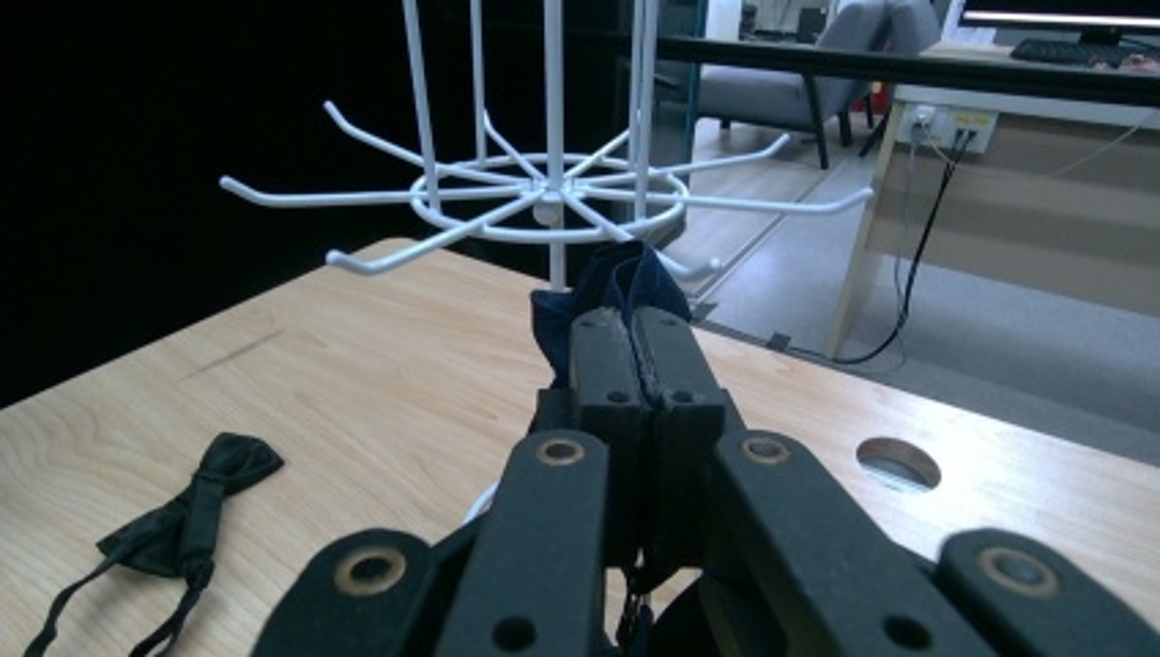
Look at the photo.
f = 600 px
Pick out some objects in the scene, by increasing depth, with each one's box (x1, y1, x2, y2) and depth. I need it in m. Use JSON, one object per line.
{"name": "black bow tie", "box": [25, 433, 282, 657], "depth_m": 0.315}
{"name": "white power socket", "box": [897, 104, 999, 153], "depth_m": 1.228}
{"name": "keyboard", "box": [1010, 38, 1144, 68], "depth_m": 1.322}
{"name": "gray armchair", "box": [698, 0, 886, 170], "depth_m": 2.969}

